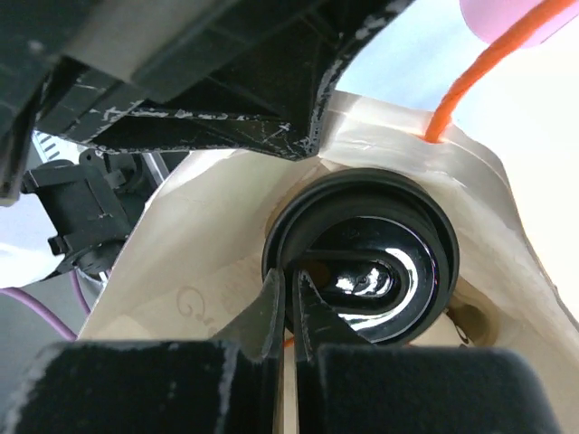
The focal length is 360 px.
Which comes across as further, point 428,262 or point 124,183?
point 124,183

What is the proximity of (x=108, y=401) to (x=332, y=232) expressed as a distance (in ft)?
0.43

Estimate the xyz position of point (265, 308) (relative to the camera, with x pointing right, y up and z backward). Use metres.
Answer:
(-0.007, -0.022, -0.087)

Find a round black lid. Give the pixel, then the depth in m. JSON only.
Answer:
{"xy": [362, 258], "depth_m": 0.153}

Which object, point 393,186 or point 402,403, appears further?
point 393,186

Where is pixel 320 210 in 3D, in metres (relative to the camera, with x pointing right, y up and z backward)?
(0.012, 0.004, -0.155)

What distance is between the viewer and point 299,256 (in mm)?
154

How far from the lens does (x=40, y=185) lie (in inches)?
9.46

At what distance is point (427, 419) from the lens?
29mm

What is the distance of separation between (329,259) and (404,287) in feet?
0.11

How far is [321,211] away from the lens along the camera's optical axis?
0.509 ft

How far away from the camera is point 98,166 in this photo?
0.913ft

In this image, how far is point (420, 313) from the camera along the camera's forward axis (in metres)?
0.16

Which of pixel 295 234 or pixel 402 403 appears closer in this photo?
pixel 402 403

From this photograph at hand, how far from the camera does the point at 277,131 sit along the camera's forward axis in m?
0.11

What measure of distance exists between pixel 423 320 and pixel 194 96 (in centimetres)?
13.3

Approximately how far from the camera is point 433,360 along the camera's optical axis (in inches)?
1.27
